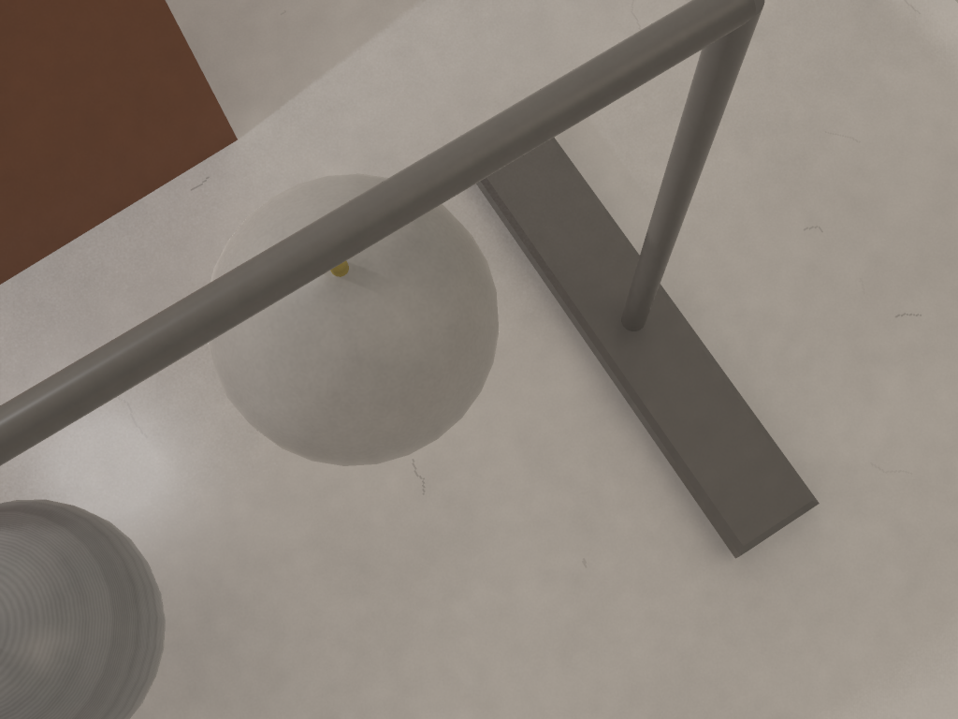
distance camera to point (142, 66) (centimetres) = 32.9
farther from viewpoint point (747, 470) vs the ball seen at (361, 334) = point (747, 470)
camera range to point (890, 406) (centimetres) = 35.9
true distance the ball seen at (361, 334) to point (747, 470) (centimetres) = 19.0
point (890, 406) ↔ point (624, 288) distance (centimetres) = 9.5
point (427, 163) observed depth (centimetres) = 17.7
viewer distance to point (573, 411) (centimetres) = 36.2
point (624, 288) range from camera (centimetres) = 36.0
